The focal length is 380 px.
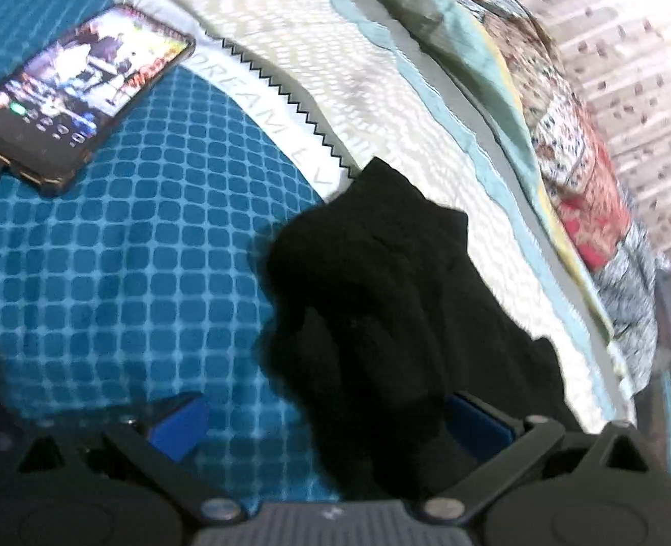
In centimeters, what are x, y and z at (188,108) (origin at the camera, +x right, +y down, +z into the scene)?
(-8.1, -9.4, 18.6)

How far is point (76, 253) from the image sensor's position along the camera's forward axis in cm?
12.1

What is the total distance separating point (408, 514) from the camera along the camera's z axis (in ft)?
0.177

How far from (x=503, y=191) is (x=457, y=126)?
12.1 cm

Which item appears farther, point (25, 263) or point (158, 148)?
point (158, 148)

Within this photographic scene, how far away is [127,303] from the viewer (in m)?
0.125

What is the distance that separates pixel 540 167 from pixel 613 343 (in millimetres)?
534

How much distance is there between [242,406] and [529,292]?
0.440 metres

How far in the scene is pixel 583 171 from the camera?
2.124 ft

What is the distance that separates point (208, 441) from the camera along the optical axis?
0.127m

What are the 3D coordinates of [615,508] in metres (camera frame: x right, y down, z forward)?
(0.052, 0.041, 0.045)

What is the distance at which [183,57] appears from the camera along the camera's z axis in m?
0.199

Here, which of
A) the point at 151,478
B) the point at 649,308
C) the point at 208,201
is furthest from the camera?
the point at 649,308

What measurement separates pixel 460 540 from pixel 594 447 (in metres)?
0.048

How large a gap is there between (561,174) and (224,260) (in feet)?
2.392

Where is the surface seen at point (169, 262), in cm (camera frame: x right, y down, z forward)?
(-6.6, -0.5, 14.1)

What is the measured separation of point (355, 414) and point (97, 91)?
202 mm

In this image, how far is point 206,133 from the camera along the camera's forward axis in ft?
0.605

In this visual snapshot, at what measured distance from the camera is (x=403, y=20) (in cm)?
56.9

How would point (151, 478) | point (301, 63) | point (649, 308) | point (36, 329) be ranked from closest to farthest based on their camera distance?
1. point (151, 478)
2. point (36, 329)
3. point (301, 63)
4. point (649, 308)

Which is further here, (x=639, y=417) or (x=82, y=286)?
(x=639, y=417)

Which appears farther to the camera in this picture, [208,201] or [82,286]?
[208,201]

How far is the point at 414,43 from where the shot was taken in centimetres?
57.7
